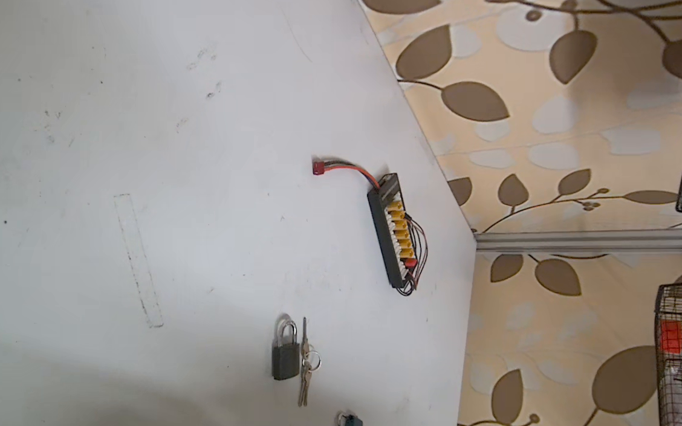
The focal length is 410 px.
From the viewpoint of this photo, point 424,259 is 72 cm away.
Between point 454,129 and point 522,19, the one more in the foreground is point 522,19.
The estimated depth of point 475,323 from the camera is 100 cm.
Taking depth into account, point 424,259 and point 522,19 are 35 cm apart.
Of point 435,119 and point 678,220, the one sitting further away is point 678,220.
The 3D distance between point 435,179 and point 678,220 comes to 47 cm.
The camera sees point 435,179 at a depth of 78 cm.
